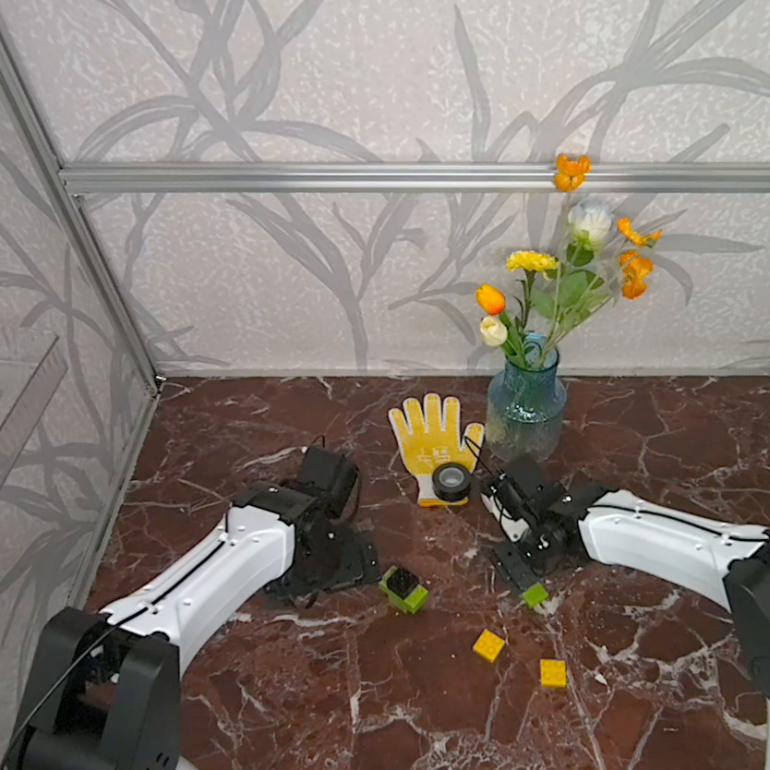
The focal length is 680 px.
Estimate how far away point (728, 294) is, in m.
1.15
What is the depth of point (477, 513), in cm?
105.0
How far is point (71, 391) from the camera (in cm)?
103.8
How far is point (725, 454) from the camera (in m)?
1.12
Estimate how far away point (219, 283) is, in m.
1.13
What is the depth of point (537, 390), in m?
1.03
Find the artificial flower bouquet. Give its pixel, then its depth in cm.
(555, 299), 96.8 cm
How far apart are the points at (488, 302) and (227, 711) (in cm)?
62.9
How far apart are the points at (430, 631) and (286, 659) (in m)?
0.20
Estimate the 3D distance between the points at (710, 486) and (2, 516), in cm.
101.7
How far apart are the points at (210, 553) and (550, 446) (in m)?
0.68
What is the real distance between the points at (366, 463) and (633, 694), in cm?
52.8
